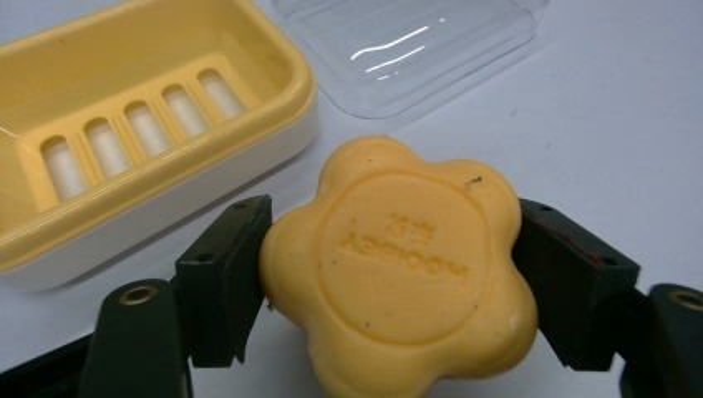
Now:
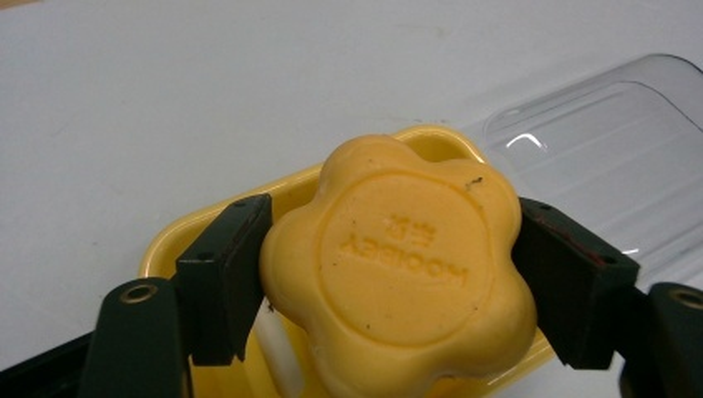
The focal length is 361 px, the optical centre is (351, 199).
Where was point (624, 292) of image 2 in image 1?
on the gripper
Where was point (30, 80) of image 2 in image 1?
out of view
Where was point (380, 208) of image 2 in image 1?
moved
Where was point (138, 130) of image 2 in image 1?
out of view
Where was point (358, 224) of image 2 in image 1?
moved
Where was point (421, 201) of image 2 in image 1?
moved
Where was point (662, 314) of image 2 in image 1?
on the gripper
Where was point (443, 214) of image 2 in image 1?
moved
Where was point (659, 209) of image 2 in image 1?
[446, 47]
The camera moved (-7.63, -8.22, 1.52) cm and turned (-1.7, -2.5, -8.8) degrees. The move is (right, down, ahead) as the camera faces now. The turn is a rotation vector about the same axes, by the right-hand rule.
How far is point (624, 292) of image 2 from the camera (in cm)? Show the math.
Match in image 1: it moves with the camera, so can't triangulate
Depth ~ 6.6 cm
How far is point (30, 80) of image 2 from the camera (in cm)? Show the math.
Match in image 1: out of view, so can't triangulate
Depth ~ 19.5 cm
